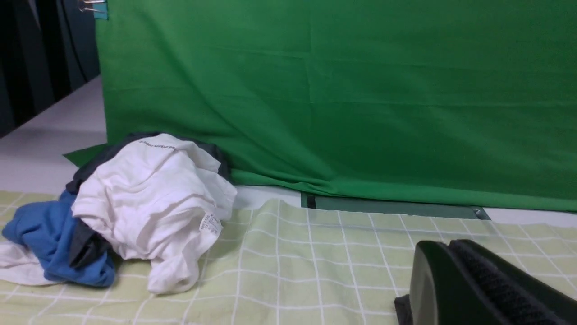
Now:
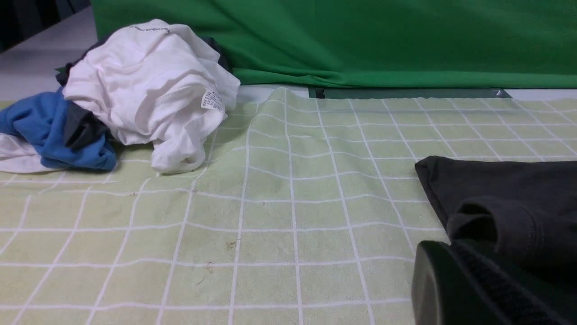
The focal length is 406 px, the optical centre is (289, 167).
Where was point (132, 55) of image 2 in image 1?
[139, 173]
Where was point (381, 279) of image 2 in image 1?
out of view
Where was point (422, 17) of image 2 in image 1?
[408, 139]
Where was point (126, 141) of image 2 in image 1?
[125, 256]
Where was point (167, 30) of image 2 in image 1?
[173, 149]
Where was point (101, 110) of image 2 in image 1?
[105, 226]
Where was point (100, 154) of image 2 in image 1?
[101, 273]
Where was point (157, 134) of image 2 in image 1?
[156, 253]
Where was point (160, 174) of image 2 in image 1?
[155, 295]
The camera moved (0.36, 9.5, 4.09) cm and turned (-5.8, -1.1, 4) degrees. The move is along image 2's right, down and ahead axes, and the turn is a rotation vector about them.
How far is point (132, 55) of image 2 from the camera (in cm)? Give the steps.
Same point in image 1: (139, 173)
Lens distortion: small
With the camera's turn undone = (139, 173) rotated by (5.8, 1.1, -4) degrees = (147, 142)
Shift in y = 142 - 55 = 87 px
Pixels from centre = 142 - 167 = -25 px
Depth = (focal length × move down - pixels from centre × move ahead) / shift = (406 × 9.5 - (-25) × 4.09) / 87 = (3857 - (-102.25)) / 87 = 3959.25 / 87 = 45.5 cm
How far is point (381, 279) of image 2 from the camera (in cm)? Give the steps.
Same point in image 1: out of view, so can't triangulate
Estimated depth ≈ 30.2 cm
